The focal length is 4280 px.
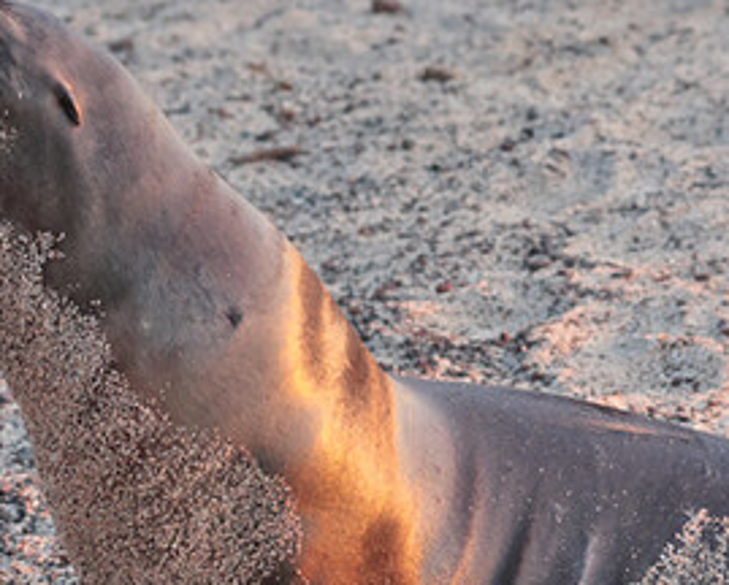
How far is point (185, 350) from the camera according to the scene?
5637mm

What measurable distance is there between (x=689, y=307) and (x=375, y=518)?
3.14m

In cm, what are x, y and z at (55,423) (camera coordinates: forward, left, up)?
(575, 42, -18)

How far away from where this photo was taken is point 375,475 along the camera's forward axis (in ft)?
19.2

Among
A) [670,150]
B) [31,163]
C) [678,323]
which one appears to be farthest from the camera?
[670,150]

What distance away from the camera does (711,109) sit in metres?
10.8

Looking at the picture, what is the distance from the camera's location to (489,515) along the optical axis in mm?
6084

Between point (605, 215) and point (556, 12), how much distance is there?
2487 millimetres

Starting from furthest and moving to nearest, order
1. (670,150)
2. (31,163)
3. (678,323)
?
(670,150), (678,323), (31,163)

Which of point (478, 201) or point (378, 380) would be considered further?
point (478, 201)

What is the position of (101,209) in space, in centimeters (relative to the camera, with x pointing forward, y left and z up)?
(564, 35, 11)

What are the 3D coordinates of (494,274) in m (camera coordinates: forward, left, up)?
(9.34, -0.28, 0.04)

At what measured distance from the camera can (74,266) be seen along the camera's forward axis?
18.5 feet

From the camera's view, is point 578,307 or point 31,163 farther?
point 578,307

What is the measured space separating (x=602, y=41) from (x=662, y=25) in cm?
20

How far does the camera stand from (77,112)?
5.63m

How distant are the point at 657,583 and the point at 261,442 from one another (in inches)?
29.4

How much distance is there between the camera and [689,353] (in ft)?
27.9

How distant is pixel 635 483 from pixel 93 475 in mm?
913

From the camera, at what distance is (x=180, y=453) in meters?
5.70

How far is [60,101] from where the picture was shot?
5629 mm

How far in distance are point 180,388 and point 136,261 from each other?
18cm

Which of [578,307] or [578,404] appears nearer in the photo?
[578,404]
